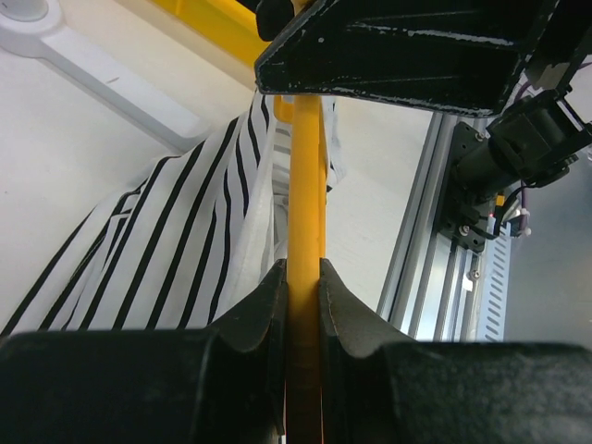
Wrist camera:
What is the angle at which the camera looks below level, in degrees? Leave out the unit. 57
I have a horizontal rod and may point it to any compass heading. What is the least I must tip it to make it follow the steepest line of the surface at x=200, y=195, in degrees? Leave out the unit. 28
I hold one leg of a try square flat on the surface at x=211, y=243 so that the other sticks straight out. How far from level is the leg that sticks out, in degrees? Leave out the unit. 55
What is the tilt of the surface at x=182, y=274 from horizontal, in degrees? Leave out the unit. 9
